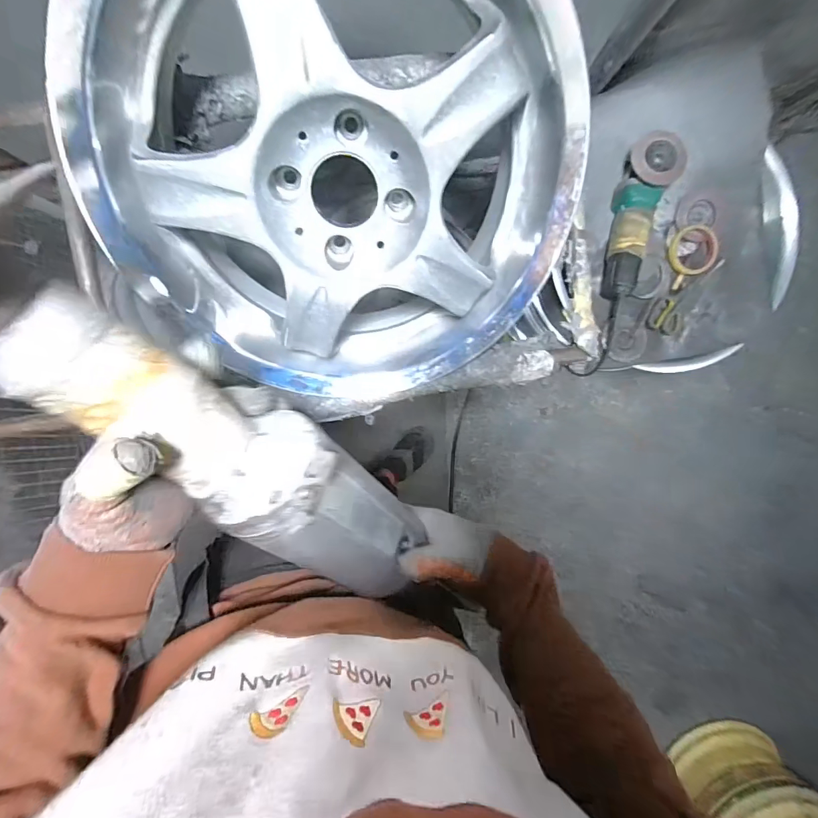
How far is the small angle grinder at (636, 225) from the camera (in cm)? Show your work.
Edges: (667, 132), (600, 295)
Real size: about 31.3 cm
Size in pixels = sqrt((667 - 600)^2 + (295 - 132)^2) = 176 px
Focal length: about 410 px
Distance from the camera = focal length * real size / size in pixels = 410 * 31.3 / 176 = 72.9 cm
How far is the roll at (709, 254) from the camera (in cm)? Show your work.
Edges: (666, 250), (718, 250)
Real size: about 10.1 cm
Size in pixels = 718 - 666 = 52 px
Distance from the camera = focal length * real size / size in pixels = 410 * 10.1 / 52 = 79.6 cm
